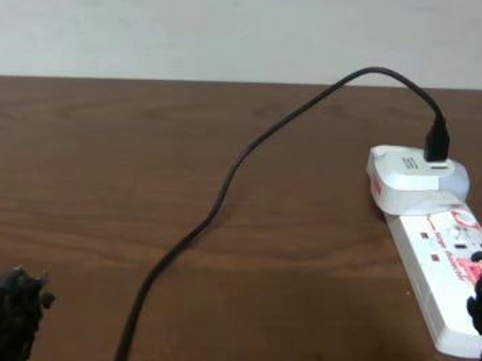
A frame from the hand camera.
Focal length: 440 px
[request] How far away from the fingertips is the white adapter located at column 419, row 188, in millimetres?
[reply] 275
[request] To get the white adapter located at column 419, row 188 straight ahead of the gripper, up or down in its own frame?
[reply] down
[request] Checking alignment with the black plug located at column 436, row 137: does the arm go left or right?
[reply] right
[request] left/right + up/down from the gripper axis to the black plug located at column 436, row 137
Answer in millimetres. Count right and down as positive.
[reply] 147, 62
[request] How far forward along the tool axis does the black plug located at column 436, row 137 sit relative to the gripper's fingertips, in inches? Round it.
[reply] 10
